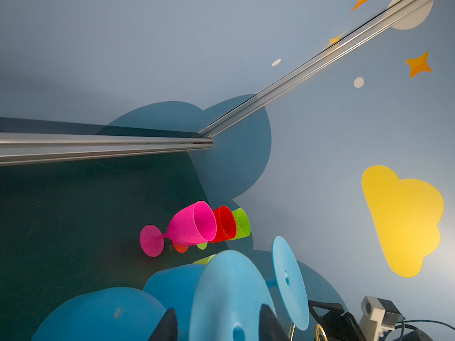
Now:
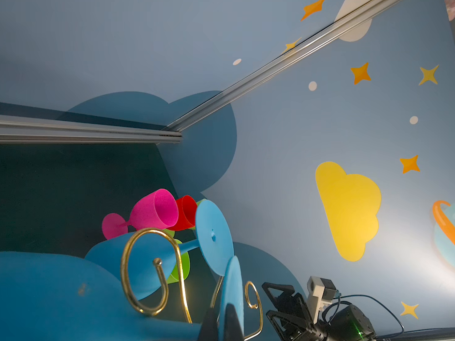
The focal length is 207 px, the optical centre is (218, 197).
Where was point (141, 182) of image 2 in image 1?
[174, 192]
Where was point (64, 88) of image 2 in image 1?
[107, 102]
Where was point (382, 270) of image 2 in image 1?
[445, 289]
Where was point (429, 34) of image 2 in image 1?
out of view
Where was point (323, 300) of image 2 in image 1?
[383, 325]
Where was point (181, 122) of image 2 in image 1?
[212, 128]
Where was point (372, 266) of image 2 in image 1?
[433, 283]
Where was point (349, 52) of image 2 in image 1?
[404, 41]
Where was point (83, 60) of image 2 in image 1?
[128, 73]
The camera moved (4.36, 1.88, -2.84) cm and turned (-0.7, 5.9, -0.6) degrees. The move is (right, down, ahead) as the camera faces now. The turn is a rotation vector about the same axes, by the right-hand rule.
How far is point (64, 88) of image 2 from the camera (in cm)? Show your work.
In image 1: (107, 102)
Lens distortion: small, but non-square pixels can throw off triangulation
Depth: about 35.0 cm
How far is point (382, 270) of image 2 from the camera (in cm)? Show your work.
In image 1: (445, 289)
Lens distortion: small, but non-square pixels can throw off triangulation
Depth: about 73.4 cm
